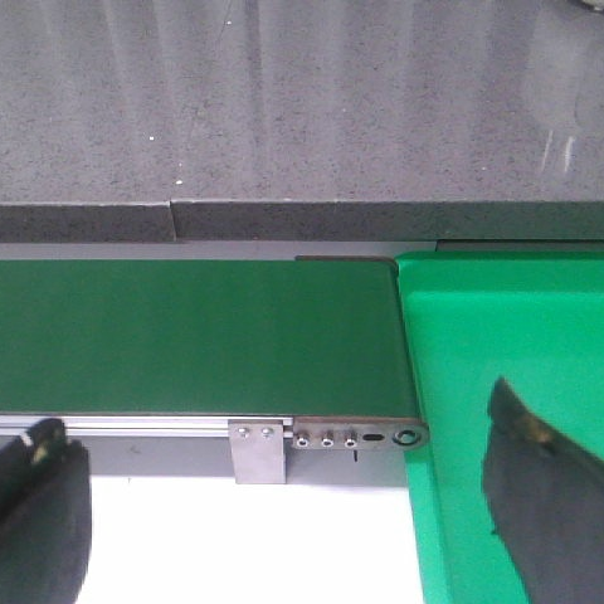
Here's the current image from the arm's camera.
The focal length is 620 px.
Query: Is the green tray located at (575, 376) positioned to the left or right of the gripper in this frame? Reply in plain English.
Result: Going by the photo, right.
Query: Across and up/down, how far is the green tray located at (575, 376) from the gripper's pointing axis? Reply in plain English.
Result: Shift 22.8 cm to the right and 16.0 cm down.
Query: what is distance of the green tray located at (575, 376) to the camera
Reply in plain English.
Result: It's 47.5 cm away.
